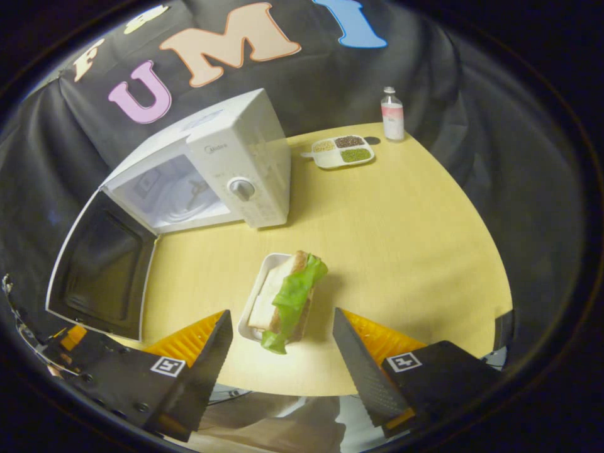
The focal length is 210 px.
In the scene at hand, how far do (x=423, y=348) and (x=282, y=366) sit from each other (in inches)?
9.97

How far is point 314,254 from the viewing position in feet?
1.151

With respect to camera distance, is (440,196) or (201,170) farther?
(440,196)

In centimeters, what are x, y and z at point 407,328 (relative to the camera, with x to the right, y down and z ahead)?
(16.1, 16.5, 23.0)

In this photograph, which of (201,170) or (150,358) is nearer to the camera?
(150,358)

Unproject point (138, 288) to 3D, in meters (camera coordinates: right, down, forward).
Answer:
(-0.409, 0.178, 0.357)

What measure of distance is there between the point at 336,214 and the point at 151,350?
1.235 feet

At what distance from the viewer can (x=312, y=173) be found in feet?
1.597

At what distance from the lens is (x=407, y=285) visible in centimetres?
27.3

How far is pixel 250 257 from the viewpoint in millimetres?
379

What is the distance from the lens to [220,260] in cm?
39.1

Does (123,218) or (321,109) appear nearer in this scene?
(123,218)

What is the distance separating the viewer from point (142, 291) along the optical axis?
1.199 feet

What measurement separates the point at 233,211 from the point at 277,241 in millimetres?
109

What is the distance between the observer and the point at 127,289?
323mm

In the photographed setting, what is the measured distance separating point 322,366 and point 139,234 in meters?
0.553

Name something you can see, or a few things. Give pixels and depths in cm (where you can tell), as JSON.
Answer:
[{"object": "white sandwich tray", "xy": [262, 283]}, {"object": "small bottle", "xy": [392, 114], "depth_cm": 41.8}]

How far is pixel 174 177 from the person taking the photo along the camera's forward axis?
538mm
